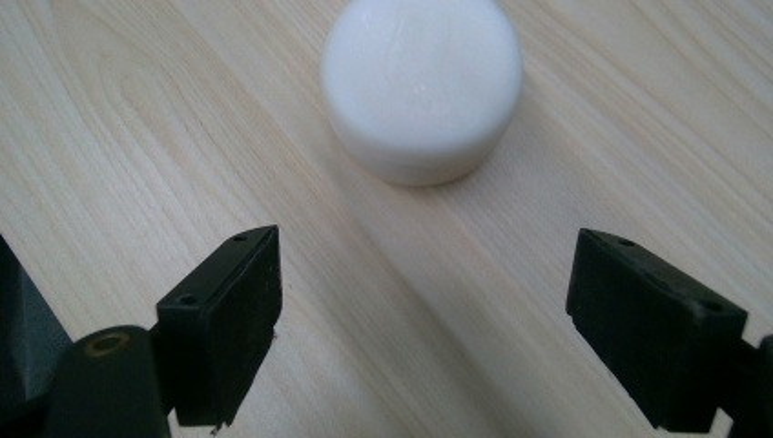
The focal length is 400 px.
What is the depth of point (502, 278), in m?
0.14
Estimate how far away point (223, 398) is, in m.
0.07
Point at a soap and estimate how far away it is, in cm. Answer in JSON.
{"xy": [420, 86], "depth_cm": 11.7}
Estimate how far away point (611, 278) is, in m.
0.07
